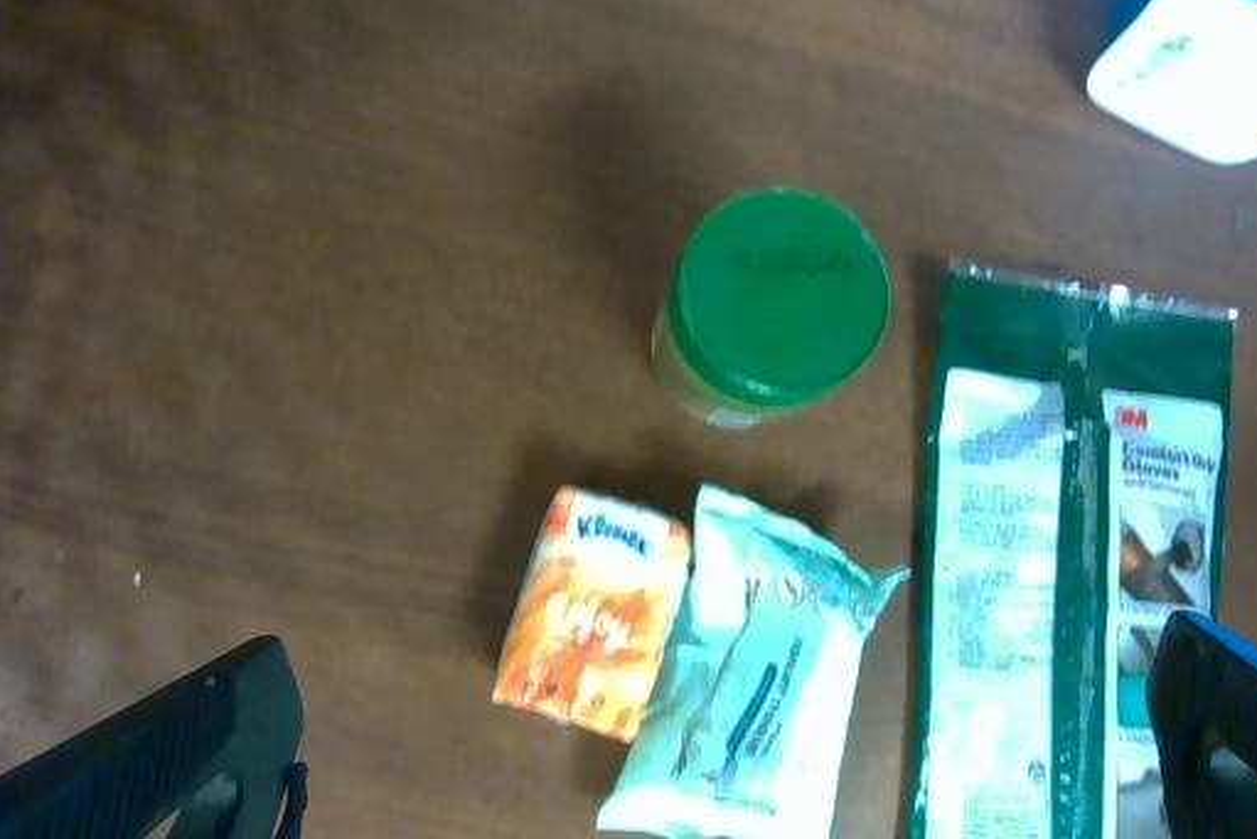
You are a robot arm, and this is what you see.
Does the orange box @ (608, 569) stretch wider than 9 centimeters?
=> No
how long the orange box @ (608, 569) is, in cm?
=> Approx. 7.4 centimeters
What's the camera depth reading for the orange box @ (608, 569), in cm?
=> Approx. 27.6 centimeters
